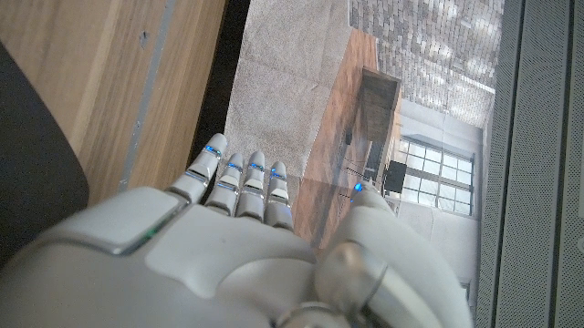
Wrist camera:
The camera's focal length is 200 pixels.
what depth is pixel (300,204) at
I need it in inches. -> 18.9
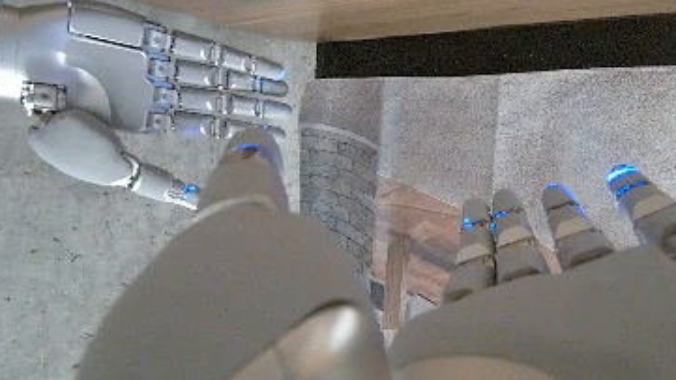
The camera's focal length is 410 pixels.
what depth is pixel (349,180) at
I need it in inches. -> 30.6
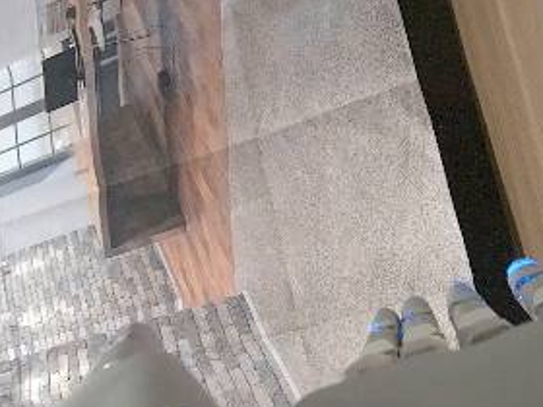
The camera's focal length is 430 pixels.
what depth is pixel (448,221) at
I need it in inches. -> 17.1
